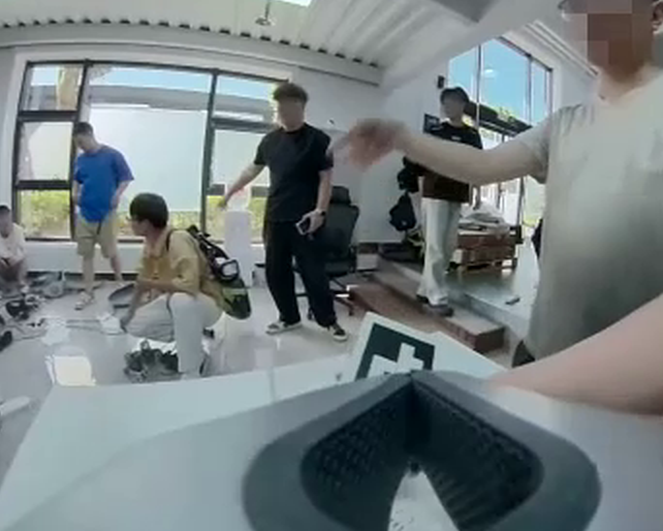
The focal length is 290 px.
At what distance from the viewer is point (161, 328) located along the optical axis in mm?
1750

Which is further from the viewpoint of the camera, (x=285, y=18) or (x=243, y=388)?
(x=285, y=18)

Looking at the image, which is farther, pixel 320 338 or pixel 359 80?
pixel 359 80

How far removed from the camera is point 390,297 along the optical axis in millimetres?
2815

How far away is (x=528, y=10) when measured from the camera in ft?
4.318

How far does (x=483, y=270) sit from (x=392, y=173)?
180.1 cm

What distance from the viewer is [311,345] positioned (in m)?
2.188

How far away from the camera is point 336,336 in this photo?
89.86 inches

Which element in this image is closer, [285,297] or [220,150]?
[285,297]

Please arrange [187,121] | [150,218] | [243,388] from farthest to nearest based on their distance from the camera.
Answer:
[187,121], [150,218], [243,388]

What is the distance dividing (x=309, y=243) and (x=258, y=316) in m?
0.919

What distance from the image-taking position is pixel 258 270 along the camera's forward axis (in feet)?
10.973

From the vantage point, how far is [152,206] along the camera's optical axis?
1595 millimetres

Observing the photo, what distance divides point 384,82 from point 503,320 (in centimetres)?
325.3

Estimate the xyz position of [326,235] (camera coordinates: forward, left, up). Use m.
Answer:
(2.919, 0.052, 0.294)

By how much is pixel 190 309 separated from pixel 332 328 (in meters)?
1.059

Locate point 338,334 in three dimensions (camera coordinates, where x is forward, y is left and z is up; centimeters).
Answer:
(228.4, -4.3, -53.1)

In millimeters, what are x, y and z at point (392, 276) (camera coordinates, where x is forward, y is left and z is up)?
(3338, -693, -131)

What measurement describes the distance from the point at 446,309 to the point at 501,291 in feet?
2.157

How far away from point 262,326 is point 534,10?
3.243m

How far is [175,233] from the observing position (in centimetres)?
168.7

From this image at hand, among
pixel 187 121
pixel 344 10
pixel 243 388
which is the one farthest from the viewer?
pixel 187 121

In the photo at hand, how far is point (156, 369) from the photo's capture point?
1768 mm
